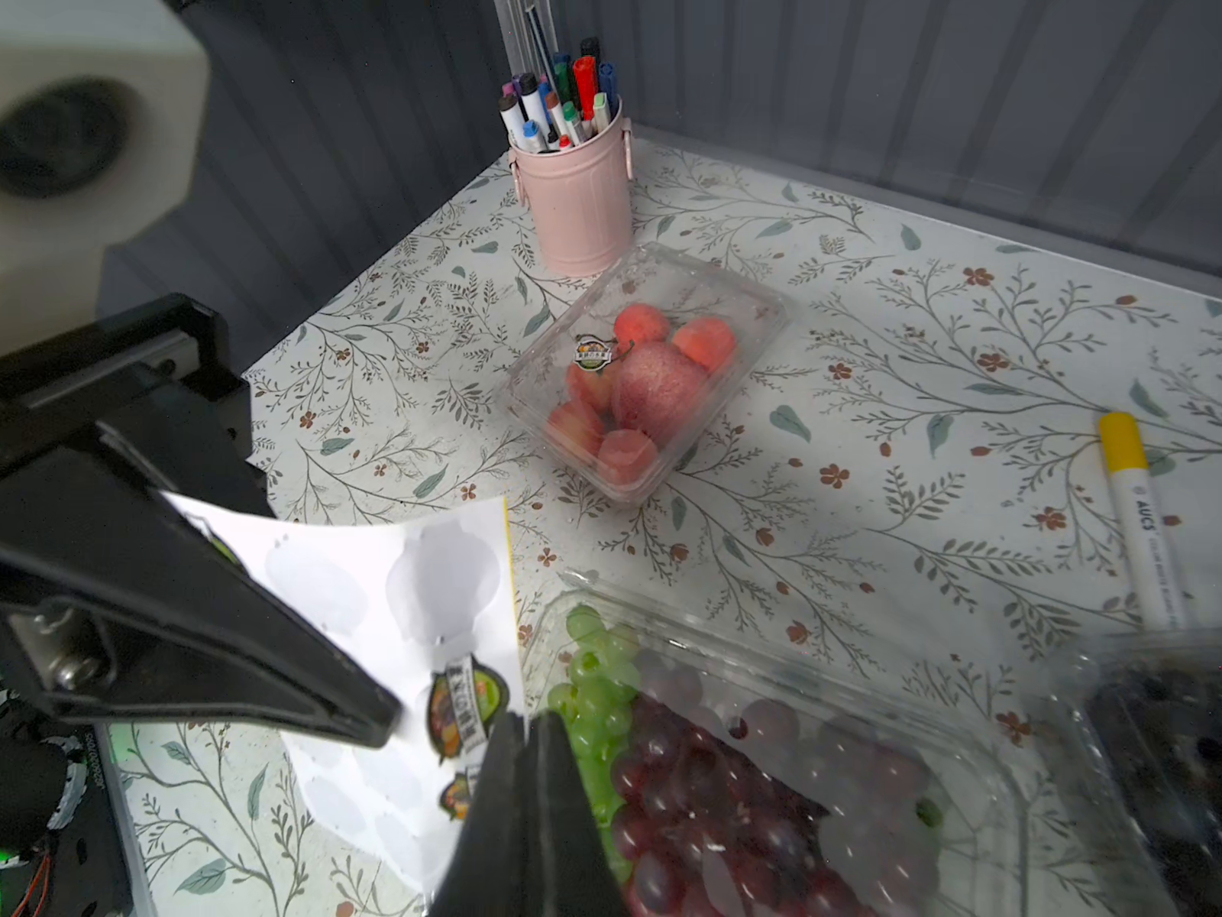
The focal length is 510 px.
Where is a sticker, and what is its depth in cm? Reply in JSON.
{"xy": [469, 689], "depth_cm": 9.6}
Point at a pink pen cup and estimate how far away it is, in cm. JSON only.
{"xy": [576, 183], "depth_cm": 42.0}
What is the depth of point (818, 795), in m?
0.21
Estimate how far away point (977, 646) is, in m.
0.27
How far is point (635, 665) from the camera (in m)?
0.27
